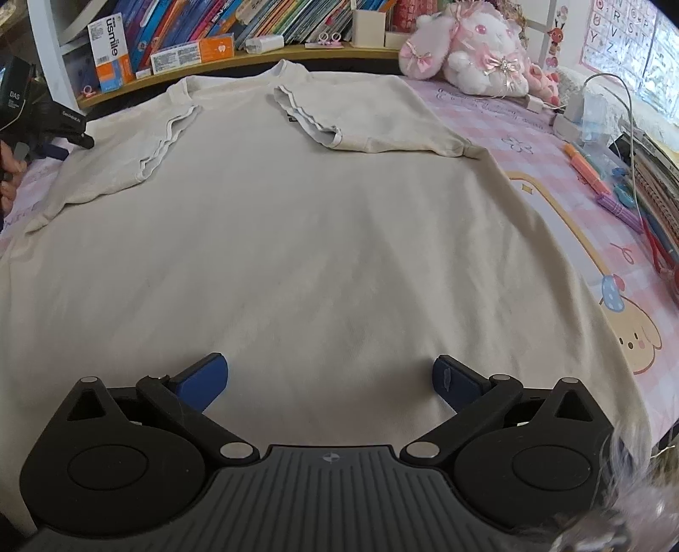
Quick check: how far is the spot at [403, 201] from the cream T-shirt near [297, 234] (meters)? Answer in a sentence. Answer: That's roughly 0.084 m.
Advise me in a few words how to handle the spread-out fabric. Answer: Pinch the edges gently and fold slowly.
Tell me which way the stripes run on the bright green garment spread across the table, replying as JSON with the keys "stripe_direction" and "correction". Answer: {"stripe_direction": null, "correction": "The garment is plain cream, not bright green, and has no stripes."}
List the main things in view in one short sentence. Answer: A cream garment lies on a table with books, plush toys, pens and small boxes around it, and there are black grippers in view.
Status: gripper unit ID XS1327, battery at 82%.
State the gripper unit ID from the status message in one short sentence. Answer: The gripper unit ID is XS1327.
